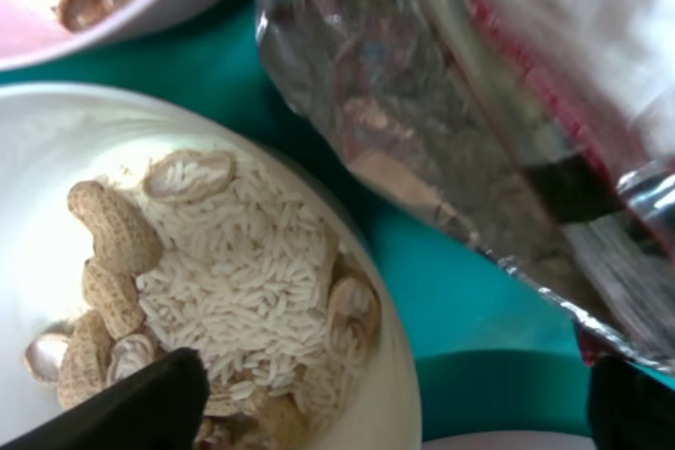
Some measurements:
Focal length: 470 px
Input: Looking at the gripper, is the bowl at [32, 136] off to its left or its right? Answer in a sentence.
Output: Compared with the jaws, the bowl at [32, 136] is off to the left.
Input: In this picture, how far from the camera is the bowl at [32, 136] in mm? Roughly is fine. Answer in a sentence.
Output: The camera sees the bowl at [32, 136] at a depth of 91 millimeters.
Input: To aim straight at the bowl at [32, 136], how far up or down in the tool frame should the gripper travel in mm? Roughly is fine. Answer in a sentence.
Output: To line the gripper up with the bowl at [32, 136] in its own frame, it must move 45 millimeters up.
